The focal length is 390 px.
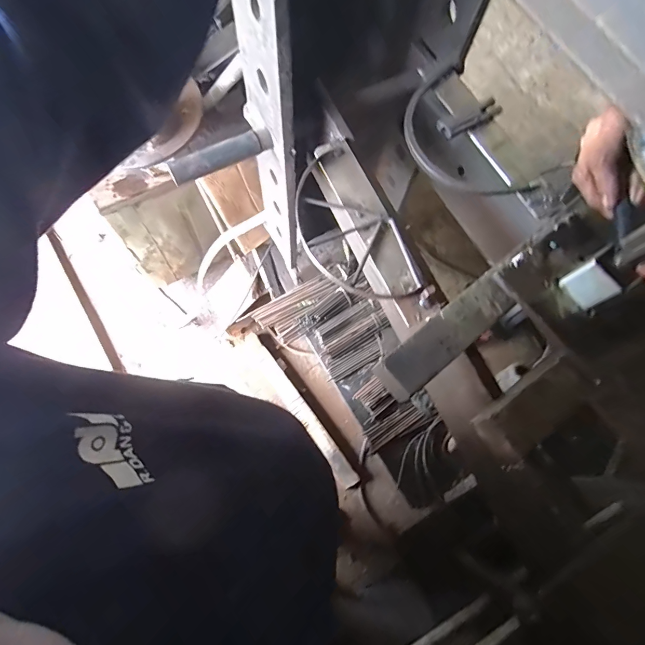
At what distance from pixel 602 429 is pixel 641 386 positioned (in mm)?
780

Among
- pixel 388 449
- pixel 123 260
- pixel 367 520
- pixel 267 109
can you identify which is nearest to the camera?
pixel 267 109

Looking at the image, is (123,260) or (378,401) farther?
(123,260)

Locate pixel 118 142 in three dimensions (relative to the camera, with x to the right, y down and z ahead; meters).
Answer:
(-0.118, -0.105, 0.224)

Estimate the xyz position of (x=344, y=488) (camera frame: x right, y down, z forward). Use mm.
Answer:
(70, 544, 1262)

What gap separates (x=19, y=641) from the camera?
112 millimetres

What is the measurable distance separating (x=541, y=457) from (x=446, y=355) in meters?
1.104

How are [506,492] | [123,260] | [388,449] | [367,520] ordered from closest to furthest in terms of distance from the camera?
[388,449]
[506,492]
[367,520]
[123,260]

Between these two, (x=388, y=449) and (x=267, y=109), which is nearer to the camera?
(x=267, y=109)

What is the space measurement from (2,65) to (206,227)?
1234 mm

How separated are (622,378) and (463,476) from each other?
0.485 metres

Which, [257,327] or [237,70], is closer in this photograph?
[237,70]

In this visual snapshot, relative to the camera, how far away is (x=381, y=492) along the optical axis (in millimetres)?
1279

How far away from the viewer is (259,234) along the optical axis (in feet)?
4.016

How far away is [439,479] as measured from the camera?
92.5 centimetres

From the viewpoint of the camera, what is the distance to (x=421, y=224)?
5.286 feet

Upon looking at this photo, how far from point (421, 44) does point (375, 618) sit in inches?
51.28

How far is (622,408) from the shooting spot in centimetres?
59.3

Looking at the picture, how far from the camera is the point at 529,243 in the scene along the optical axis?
1.502 feet

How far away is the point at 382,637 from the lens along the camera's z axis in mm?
991

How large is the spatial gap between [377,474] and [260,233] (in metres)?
0.892

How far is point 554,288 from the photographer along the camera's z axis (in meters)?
0.436

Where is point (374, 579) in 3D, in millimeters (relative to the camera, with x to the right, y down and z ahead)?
(148, 735, 1105)
